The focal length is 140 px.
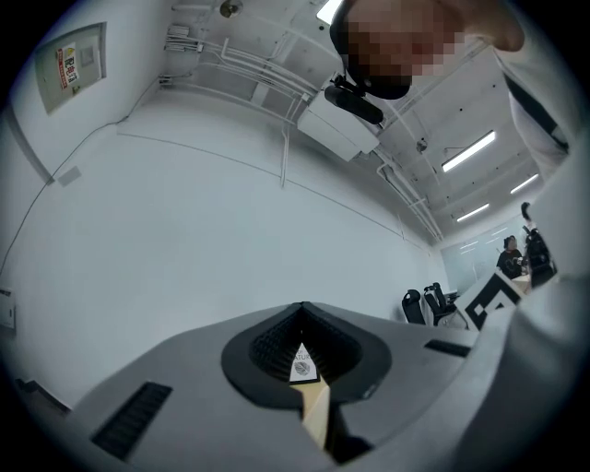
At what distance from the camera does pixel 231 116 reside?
3.955 feet

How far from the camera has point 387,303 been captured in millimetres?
1393

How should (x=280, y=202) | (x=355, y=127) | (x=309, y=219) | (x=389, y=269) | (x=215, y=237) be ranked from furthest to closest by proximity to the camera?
(x=389, y=269), (x=355, y=127), (x=309, y=219), (x=280, y=202), (x=215, y=237)

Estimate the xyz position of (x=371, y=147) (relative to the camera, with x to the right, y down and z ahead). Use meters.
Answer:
(0.992, -1.179, 1.562)

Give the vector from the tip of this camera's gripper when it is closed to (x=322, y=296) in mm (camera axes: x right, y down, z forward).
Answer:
(178, 398, 864)

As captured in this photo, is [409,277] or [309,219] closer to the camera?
[309,219]

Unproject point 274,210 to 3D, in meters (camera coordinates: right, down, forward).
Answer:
(-0.175, -0.191, 1.047)

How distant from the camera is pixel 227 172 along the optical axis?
0.952 m

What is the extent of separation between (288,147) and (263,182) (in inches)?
29.38

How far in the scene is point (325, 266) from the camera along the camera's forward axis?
1101mm

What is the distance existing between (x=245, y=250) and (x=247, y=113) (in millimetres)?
1718

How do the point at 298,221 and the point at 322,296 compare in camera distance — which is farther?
the point at 298,221

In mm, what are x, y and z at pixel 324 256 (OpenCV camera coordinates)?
(232, 177, 1138)

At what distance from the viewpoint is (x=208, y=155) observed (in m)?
0.917

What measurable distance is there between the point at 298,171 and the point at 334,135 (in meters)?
0.716

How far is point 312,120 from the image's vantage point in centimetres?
132.0

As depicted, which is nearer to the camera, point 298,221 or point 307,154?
point 298,221

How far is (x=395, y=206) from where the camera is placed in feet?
9.493

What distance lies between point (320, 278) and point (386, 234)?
1.649 m

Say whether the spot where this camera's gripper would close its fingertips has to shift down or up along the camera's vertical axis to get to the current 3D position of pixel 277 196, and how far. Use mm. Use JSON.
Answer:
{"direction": "up", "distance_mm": 374}

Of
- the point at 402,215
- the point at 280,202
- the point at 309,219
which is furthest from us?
the point at 402,215

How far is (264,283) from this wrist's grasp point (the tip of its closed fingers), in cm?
75.5

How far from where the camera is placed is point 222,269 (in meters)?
0.704

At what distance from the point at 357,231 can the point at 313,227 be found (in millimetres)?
662

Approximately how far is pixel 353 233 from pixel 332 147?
1.159 meters

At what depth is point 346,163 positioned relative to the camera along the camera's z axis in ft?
7.341

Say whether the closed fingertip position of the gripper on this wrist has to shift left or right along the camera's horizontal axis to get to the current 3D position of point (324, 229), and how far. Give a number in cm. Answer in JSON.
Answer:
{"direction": "right", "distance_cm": 25.0}
